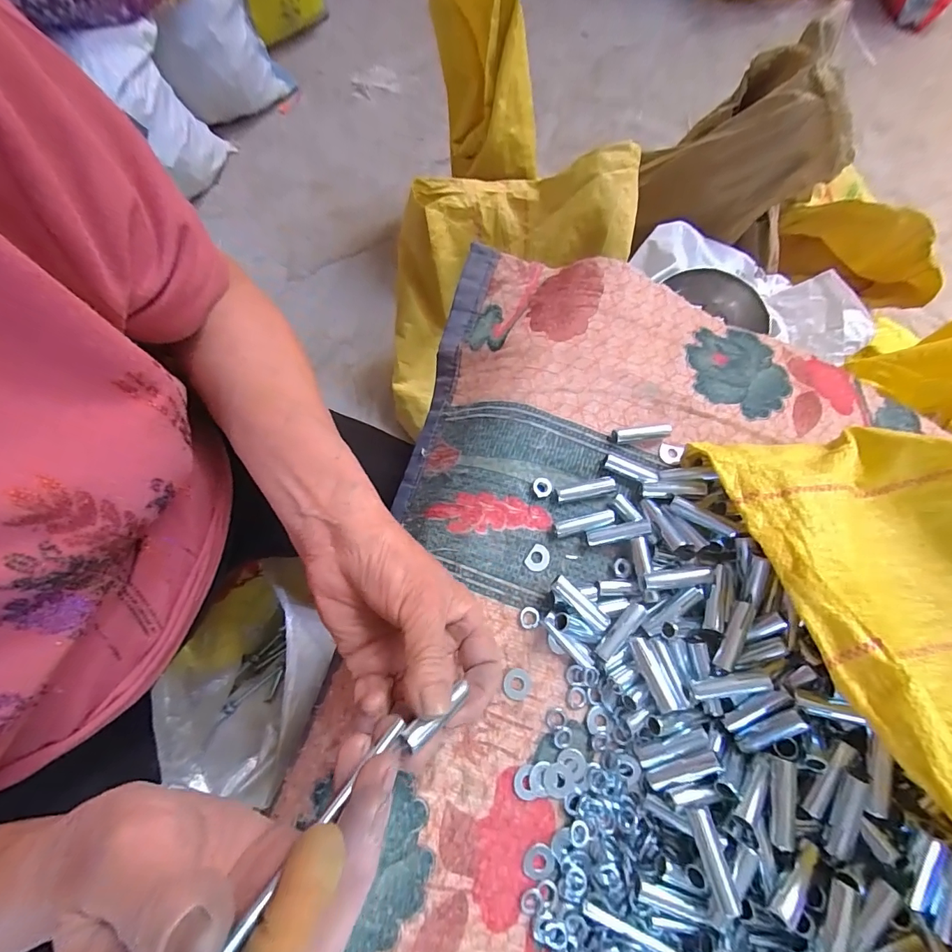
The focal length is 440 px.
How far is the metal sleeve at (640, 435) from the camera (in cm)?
32.7
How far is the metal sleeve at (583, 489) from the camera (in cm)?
31.5
